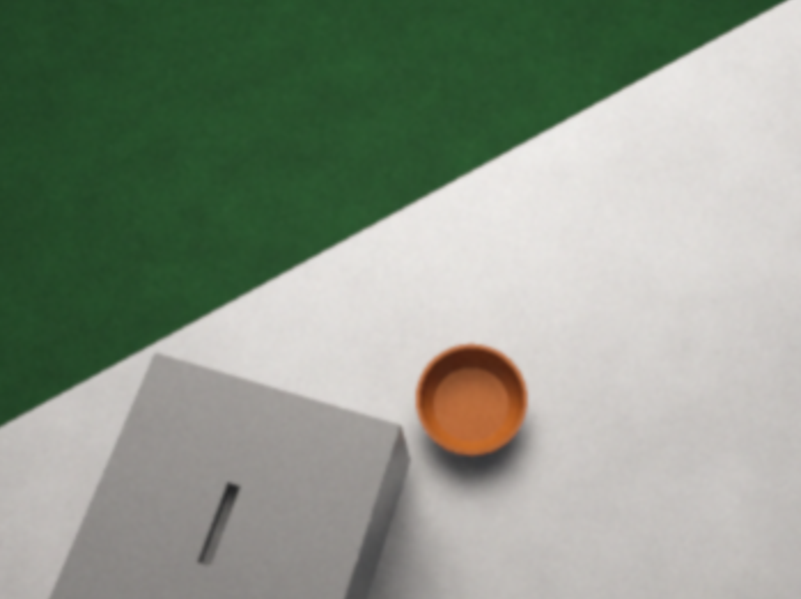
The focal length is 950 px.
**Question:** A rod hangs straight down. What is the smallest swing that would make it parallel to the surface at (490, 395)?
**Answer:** About 90°

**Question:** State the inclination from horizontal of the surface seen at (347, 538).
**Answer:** About 1°

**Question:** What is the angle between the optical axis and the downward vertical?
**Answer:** About 20°

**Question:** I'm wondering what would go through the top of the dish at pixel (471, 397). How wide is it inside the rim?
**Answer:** About 5 cm

